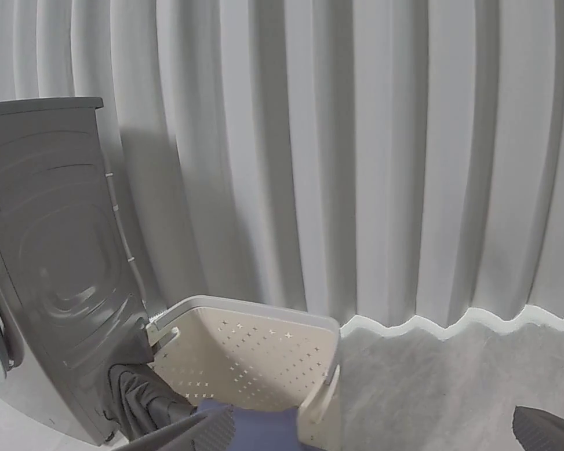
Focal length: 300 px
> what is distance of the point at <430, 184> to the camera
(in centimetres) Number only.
80.3
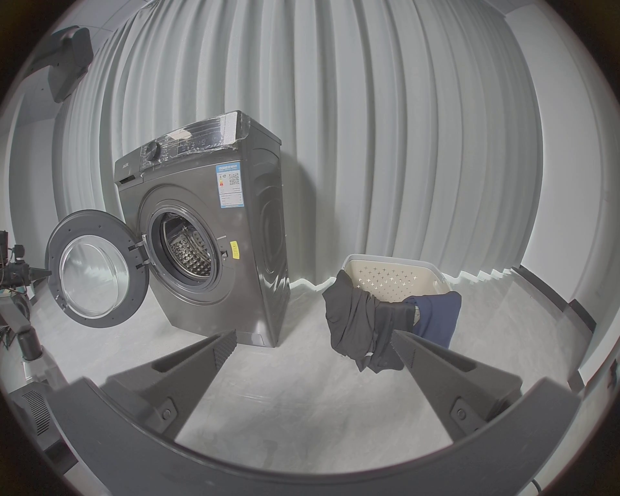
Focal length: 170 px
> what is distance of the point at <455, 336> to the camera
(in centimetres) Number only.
60.4
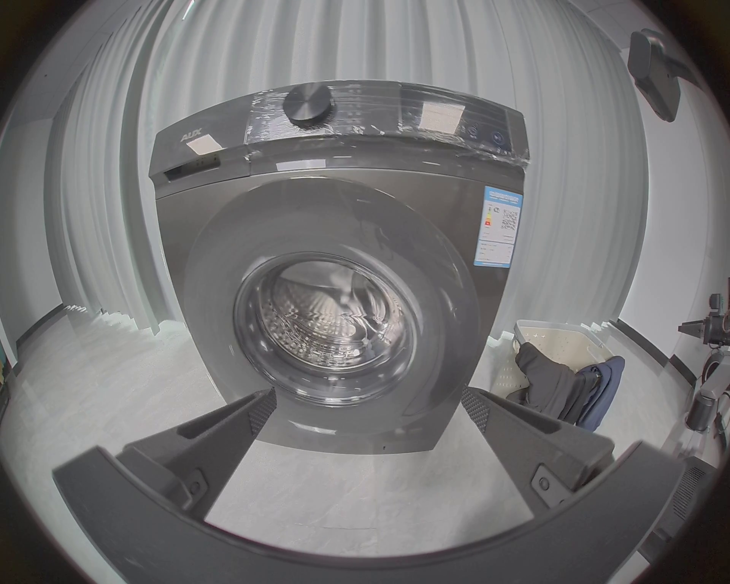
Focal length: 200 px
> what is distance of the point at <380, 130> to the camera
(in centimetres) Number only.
18.6
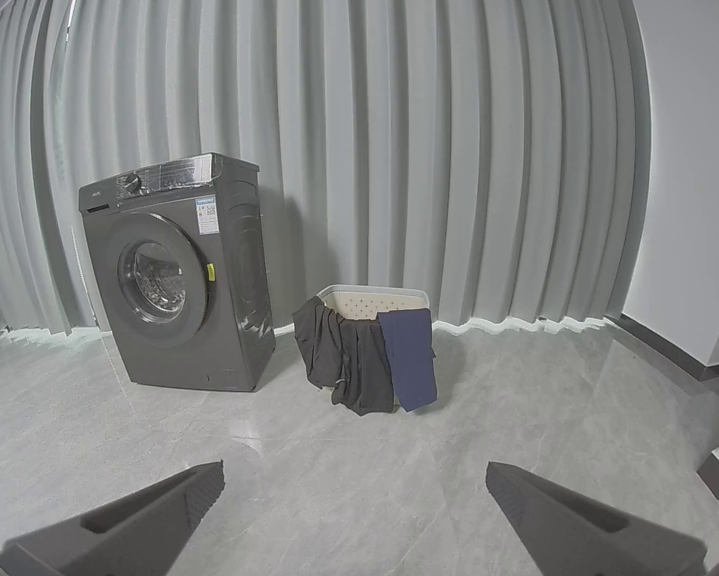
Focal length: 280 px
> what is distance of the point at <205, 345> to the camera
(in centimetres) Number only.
90.8
